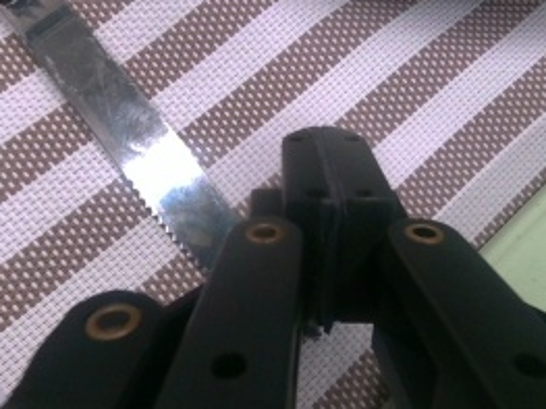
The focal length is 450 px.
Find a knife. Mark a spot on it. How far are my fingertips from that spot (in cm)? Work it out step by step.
Where the fingertips would meet: at (308, 190), depth ≈ 10.8 cm
Knife: at (154, 160), depth ≈ 10.6 cm
Forward = object depth − fingertip depth = 10.6 − 10.8 = -0.2 cm
Right of the fingertips ≈ -3.6 cm
Down from the fingertips ≈ -0.7 cm
Total distance = √(forward² + right² + down²) = √((-0.2)² + (-3.6)² + (-0.7)²) = 3.7 cm
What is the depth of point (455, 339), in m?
0.056
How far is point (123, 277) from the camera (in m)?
0.100
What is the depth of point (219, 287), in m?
0.065
